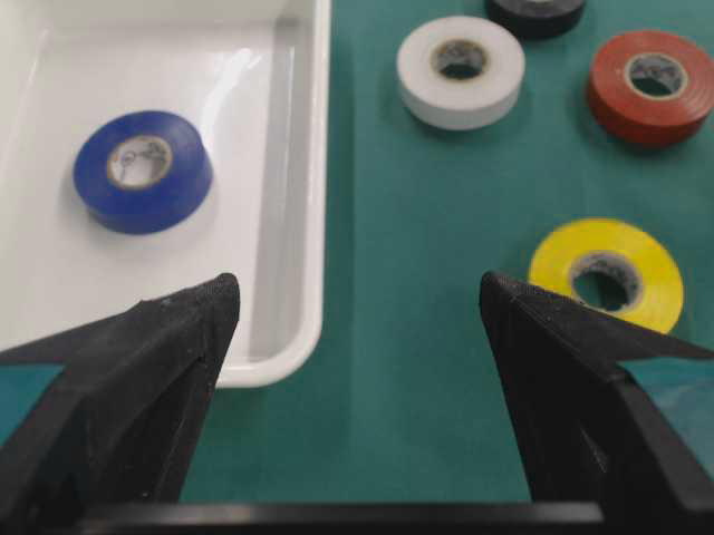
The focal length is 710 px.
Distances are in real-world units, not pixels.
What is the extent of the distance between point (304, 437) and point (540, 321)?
0.246 m

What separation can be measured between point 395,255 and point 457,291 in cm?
4.0

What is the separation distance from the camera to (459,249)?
38.9 centimetres

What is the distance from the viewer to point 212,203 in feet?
1.354

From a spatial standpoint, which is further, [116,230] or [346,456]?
[116,230]

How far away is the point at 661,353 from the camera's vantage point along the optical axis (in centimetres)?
9.4

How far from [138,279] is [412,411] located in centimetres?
16.7

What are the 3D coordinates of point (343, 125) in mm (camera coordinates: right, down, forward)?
(-2, -84, 436)

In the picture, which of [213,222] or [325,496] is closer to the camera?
[325,496]

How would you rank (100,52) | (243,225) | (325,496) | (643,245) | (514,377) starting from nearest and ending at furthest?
(514,377) → (325,496) → (643,245) → (243,225) → (100,52)

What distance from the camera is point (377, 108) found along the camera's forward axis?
0.441m

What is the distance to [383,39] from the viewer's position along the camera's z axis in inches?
18.44

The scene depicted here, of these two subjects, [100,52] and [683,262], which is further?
[100,52]

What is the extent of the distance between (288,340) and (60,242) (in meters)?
0.153

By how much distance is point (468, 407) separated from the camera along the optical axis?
1.136ft

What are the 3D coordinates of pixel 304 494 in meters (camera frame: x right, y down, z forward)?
(-0.019, 0.109, 0.332)

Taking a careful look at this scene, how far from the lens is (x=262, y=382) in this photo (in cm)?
32.1

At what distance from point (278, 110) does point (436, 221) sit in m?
0.126

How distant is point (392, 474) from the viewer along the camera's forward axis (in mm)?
333

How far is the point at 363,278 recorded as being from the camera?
0.384 meters

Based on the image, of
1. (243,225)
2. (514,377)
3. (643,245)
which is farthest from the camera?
(243,225)

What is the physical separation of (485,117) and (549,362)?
331 millimetres

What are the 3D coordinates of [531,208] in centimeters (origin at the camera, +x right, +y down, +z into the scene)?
(10.4, -3.0, 39.9)
